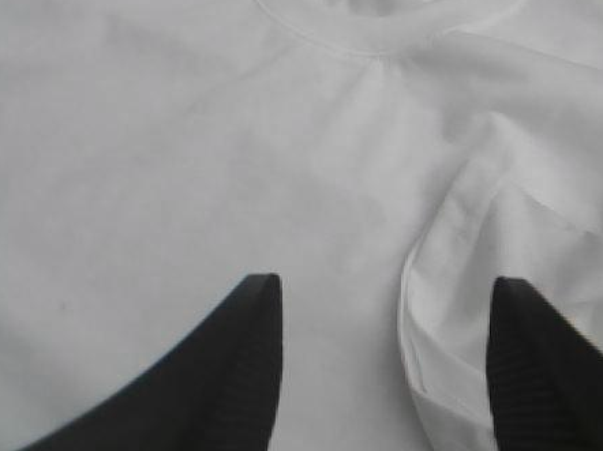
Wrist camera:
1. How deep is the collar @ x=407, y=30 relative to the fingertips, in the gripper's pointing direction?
Around 9.4 in forward.
